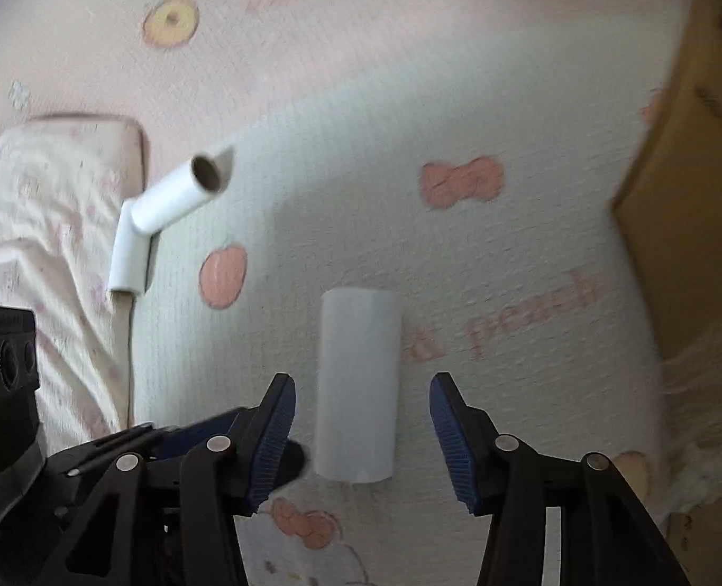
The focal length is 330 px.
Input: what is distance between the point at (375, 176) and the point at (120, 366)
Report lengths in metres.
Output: 0.310 metres
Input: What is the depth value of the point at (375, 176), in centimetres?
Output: 20.5 centimetres
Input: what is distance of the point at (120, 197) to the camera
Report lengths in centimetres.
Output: 28.3 centimetres
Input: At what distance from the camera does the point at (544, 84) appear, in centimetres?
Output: 16.6 centimetres
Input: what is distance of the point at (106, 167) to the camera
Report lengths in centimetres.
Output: 27.5 centimetres
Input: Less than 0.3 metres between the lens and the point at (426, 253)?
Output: yep
